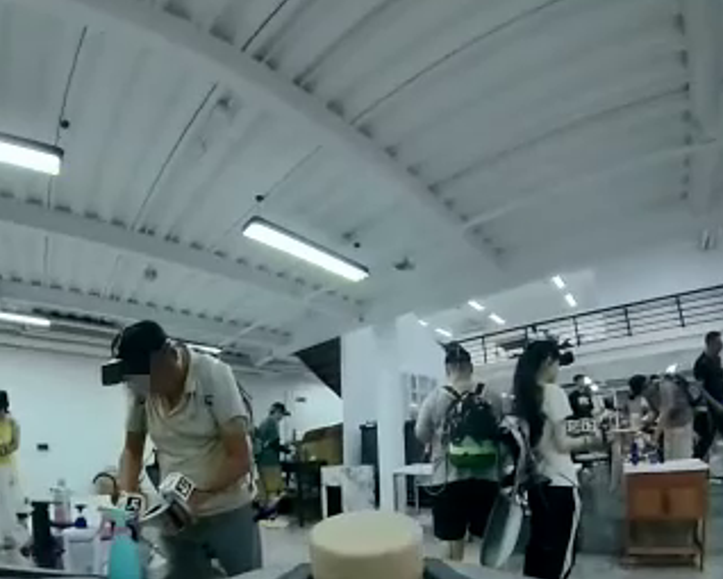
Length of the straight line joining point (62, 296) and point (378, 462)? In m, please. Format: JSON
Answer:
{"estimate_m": 4.26}
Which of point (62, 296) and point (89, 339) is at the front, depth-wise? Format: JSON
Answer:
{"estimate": "point (62, 296)"}
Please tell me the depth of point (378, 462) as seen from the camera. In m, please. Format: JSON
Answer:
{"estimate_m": 3.68}
